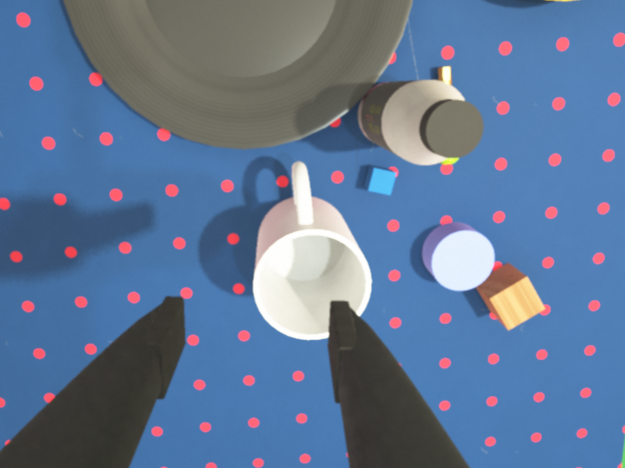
**Say how far the block located at (380, 179) is from the surface at (392, 176). (Unit: millimetres) Roughly is fine.**
10 millimeters

**distance the cylinder located at (458, 256) and the plate located at (239, 42)
(Unit: millimetres) Roughly is fine.**
242 millimeters

**How far does the plate located at (239, 42) lie from the point of view of this shot? (Unit: millimetres) Roughly is fine.**
389 millimeters

**How far into the scene is the cylinder located at (458, 256), counting from the camera? (Unit: millimetres) Roughly is fine.**
425 millimeters

**What is the depth value of the surface at (473, 87)? (Unit: millimetres) Roughly is fine.**
416 millimeters

**Determine the distance from the mug located at (306, 263) to the surface at (104, 71). (Unit: millimetres) Roughly is fine.**
219 millimeters

**Which is nearer in depth, the surface at (100, 13) or the mug located at (306, 263)?**
the surface at (100, 13)

**Tell me how far into the scene the block located at (380, 179) sits, measured from the camera. (Unit: millimetres) Roughly is fine.**
412 millimeters

